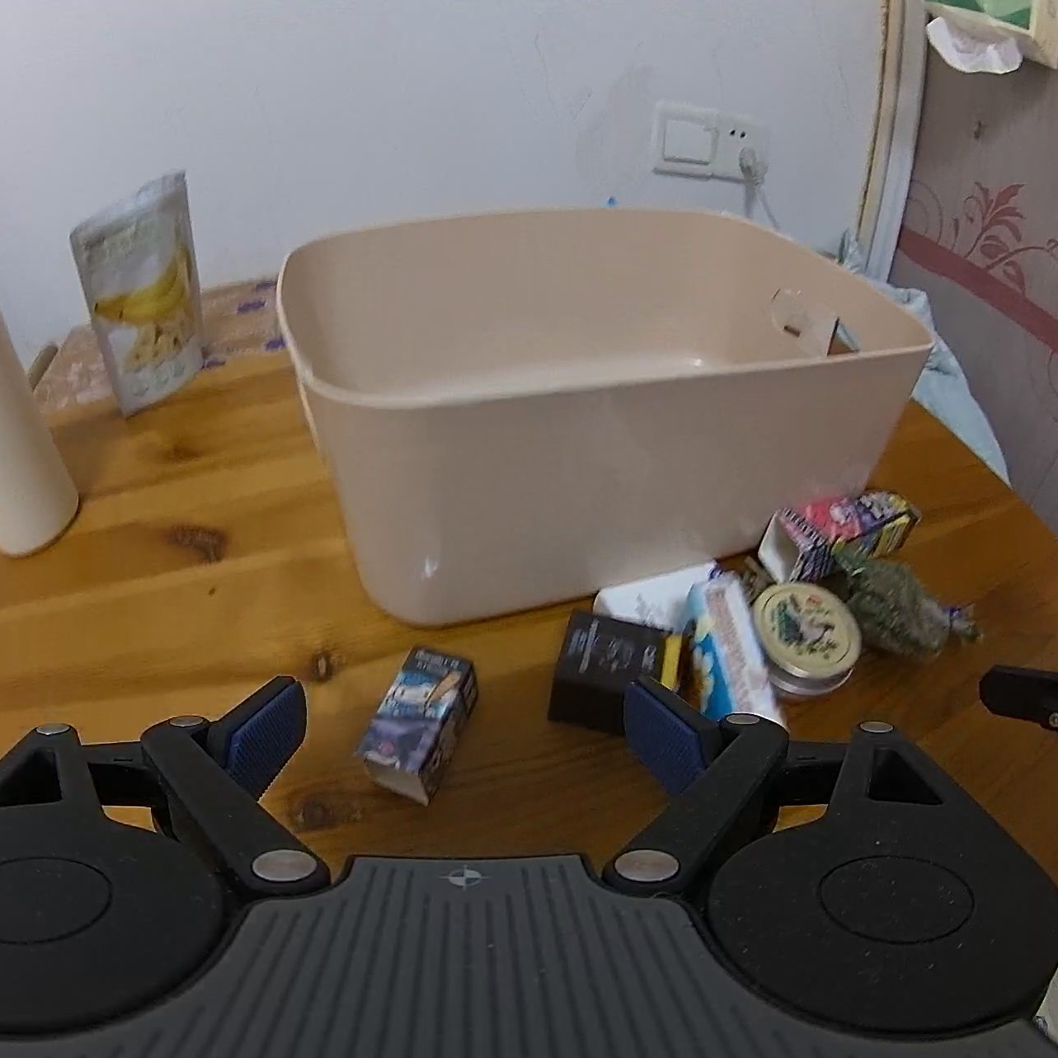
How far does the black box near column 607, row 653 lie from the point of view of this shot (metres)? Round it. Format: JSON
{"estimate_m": 0.21}
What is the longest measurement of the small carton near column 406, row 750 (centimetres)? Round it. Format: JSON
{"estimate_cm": 5}
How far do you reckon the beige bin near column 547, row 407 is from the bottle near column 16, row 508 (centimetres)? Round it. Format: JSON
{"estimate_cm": 30}
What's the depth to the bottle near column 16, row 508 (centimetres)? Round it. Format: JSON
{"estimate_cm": 28}
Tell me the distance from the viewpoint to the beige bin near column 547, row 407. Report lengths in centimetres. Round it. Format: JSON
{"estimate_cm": 17}
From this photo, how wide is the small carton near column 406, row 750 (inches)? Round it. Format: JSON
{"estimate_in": 1}
